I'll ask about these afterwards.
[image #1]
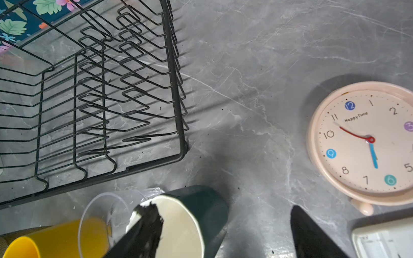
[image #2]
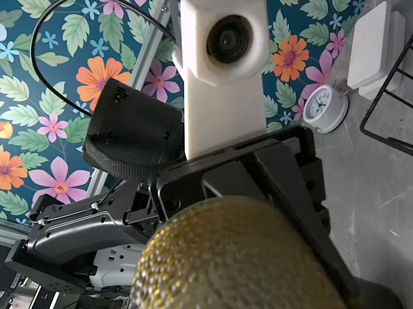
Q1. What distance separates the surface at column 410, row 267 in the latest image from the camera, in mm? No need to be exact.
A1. 329

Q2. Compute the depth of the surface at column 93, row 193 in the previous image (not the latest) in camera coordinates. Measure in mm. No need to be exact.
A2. 354

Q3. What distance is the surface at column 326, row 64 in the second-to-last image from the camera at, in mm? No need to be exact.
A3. 223

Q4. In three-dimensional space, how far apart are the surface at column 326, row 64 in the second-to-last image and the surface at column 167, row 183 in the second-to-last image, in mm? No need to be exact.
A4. 299

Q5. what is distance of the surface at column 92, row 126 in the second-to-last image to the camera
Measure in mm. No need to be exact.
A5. 381

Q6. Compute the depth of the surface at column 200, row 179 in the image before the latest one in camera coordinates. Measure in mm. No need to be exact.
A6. 275

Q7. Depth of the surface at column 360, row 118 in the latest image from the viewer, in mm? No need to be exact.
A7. 502

